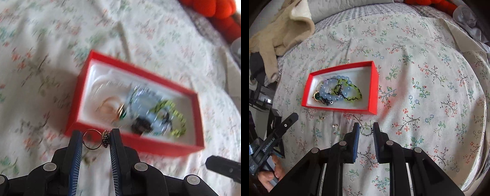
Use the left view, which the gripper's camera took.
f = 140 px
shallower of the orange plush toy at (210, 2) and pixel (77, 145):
pixel (77, 145)
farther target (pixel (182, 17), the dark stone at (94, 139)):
pixel (182, 17)
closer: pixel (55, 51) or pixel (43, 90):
pixel (43, 90)
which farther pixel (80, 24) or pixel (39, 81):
pixel (80, 24)
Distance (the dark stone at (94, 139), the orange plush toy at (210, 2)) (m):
0.792
